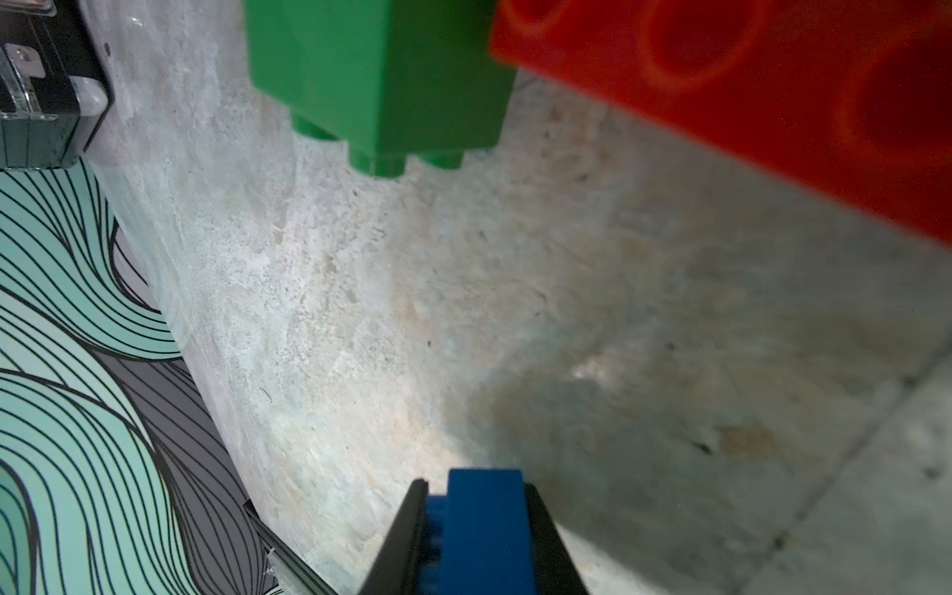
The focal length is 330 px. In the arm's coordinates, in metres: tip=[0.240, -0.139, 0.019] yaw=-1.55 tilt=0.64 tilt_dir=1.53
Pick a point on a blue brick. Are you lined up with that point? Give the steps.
Blue brick: pixel (484, 531)
Spot straight below the gripper: (491, 464)
Error right in the image ≈ 0.014 m, ignoring height (the point only appears left of the landing spot because of the viewpoint)
Error up in the image ≈ 0.017 m, ignoring height (the point only appears below the landing spot because of the viewpoint)
Image right, in the arm's axes = (cos(yaw), sin(yaw)) = (cos(-1.55), sin(-1.55)) = (0.021, -1.000)
Image up, in the arm's axes = (-sin(yaw), cos(yaw)) = (1.000, 0.021)
Move = error right × image right + error up × image up = 0.014 × (0.021, -1.000) + 0.017 × (1.000, 0.021) = (0.017, -0.014) m
Goal = tip + move = (0.240, -0.139) + (0.017, -0.014) = (0.257, -0.153) m
Distance to move = √(0.017² + (-0.014)²) = 0.022 m
Lined up (within 0.02 m)? 0.022 ≥ 0.02, so no
